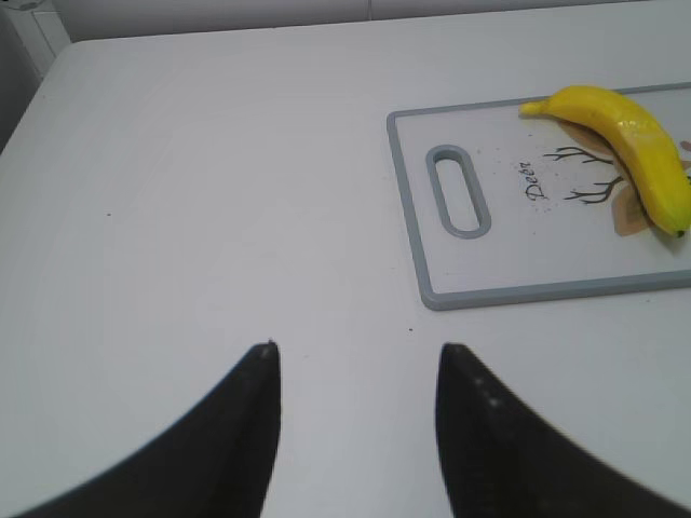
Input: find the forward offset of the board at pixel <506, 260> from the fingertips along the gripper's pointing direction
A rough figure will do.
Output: 28 cm
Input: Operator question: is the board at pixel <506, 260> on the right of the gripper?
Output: Yes
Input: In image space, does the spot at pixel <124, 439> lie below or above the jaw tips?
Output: Below
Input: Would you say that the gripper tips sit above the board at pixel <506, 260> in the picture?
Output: No
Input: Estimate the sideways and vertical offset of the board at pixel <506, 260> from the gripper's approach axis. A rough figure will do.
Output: Right 12 cm, then down 8 cm
